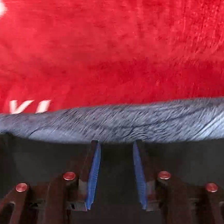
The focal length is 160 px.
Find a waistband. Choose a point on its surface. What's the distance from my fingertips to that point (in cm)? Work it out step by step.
Where the fingertips would meet: at (117, 149), depth ≈ 12.9 cm
Waistband: at (146, 120), depth ≈ 12.1 cm
Ahead = object depth − fingertip depth = 12.1 − 12.9 = -0.8 cm
Right of the fingertips ≈ 2.2 cm
Down from the fingertips ≈ -2.5 cm
Total distance = √(ahead² + right² + down²) = √((-0.8)² + 2.2² + (-2.5)²) = 3.4 cm
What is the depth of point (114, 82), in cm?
14.3
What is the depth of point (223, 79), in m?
0.109
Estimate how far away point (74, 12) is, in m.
0.082
